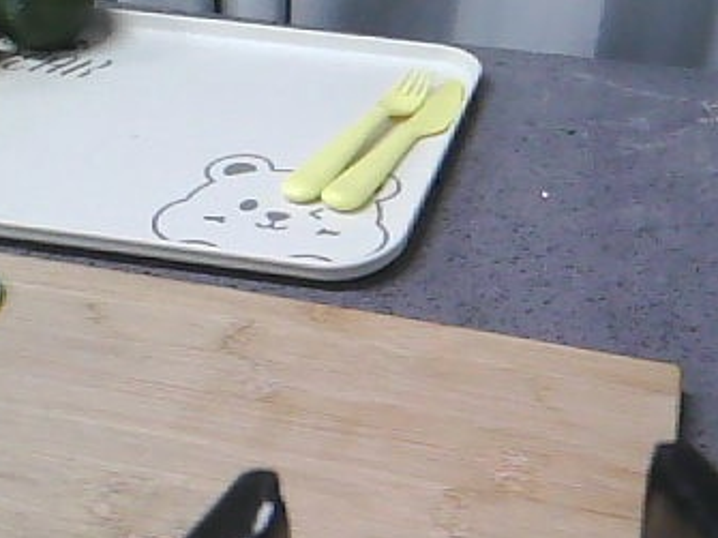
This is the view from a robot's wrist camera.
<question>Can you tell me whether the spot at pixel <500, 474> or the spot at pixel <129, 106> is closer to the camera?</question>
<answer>spot at pixel <500, 474></answer>
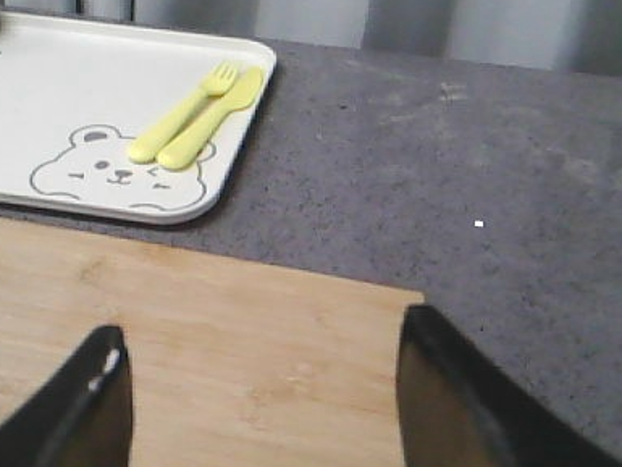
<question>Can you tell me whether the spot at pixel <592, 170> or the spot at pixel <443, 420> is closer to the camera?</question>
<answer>spot at pixel <443, 420></answer>
